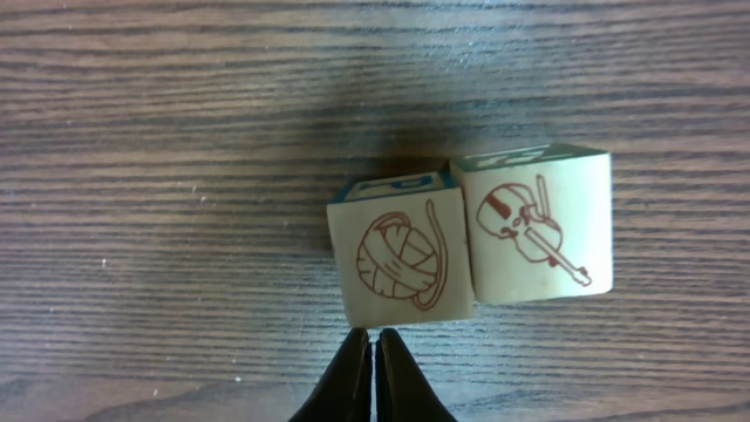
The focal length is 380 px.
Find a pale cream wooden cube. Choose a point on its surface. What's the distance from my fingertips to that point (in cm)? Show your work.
Where the fingertips would meet: pixel (370, 349), depth: about 9.5 cm
Pale cream wooden cube: pixel (396, 222), depth: about 8.0 cm
Forward = object depth - fingertip depth = 8.0 - 9.5 = -1.5 cm
Right of the fingertips: about 0.5 cm
Down from the fingertips: about -3.2 cm
Total distance = sqrt(forward^2 + right^2 + down^2) = sqrt((-1.5)^2 + 0.5^2 + (-3.2)^2) = 3.6 cm
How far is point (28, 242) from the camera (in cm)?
12.6
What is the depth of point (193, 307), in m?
0.13
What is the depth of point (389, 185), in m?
0.10
